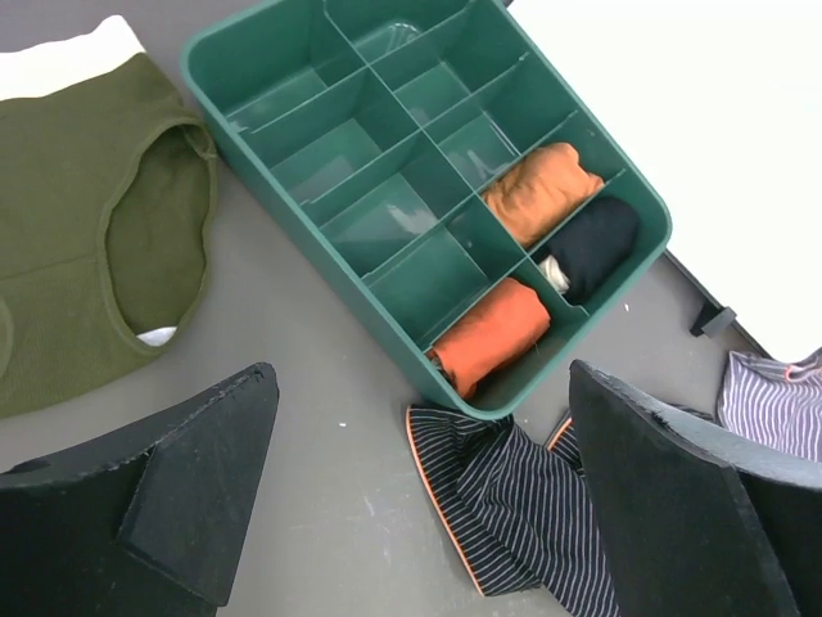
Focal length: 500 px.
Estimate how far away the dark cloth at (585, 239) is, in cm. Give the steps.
Physical span ≈ 5.3 cm
Opposite edges: (568, 222), (615, 269)
Span in pixels = √((615 − 568)² + (269 − 222)²) = 66 px
Distance from the camera = focal length × physical span / span in pixels = 500 × 5.3 / 66 = 40.2 cm
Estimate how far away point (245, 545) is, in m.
0.33
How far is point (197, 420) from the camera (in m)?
0.10
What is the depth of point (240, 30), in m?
0.32
